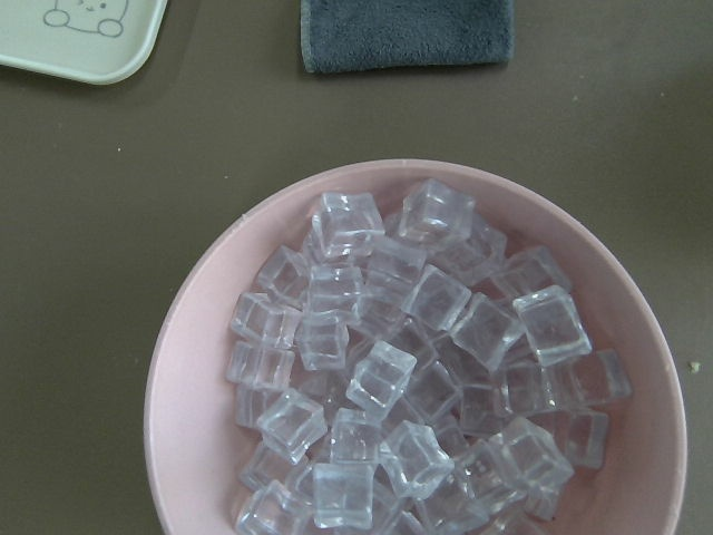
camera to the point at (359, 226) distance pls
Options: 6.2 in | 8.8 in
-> 8.8 in
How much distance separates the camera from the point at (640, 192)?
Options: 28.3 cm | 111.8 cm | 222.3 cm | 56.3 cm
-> 28.3 cm
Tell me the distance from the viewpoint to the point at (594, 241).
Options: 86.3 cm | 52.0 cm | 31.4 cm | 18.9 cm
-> 18.9 cm
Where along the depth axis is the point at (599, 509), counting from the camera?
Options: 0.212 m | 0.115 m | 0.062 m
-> 0.212 m
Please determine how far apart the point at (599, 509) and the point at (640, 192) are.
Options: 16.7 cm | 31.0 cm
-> 16.7 cm
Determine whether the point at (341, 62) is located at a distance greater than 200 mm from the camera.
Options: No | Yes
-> Yes
